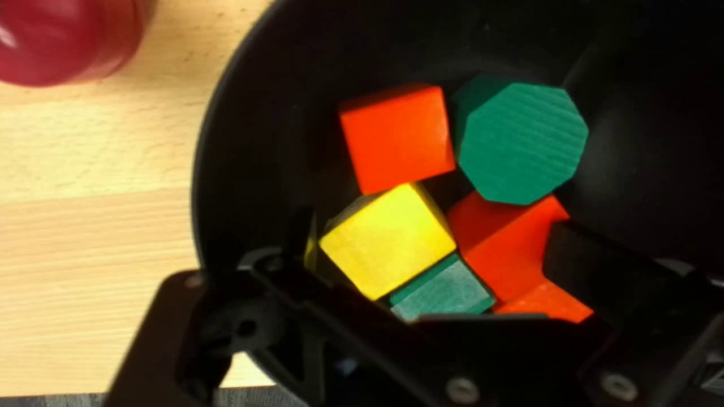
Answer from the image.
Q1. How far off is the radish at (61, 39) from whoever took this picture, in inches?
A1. Roughly 4.5 inches from the viewpoint.

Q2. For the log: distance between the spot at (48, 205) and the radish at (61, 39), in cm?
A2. Best guess: 11.0 centimetres.

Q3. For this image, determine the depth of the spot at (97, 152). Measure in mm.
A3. It's about 179 millimetres away.

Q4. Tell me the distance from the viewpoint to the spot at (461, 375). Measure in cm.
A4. Close to 6.8 centimetres.

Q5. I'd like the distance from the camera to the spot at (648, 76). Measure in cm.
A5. I'd say 14.4 centimetres.

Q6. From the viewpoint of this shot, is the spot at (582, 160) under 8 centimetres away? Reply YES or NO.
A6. NO

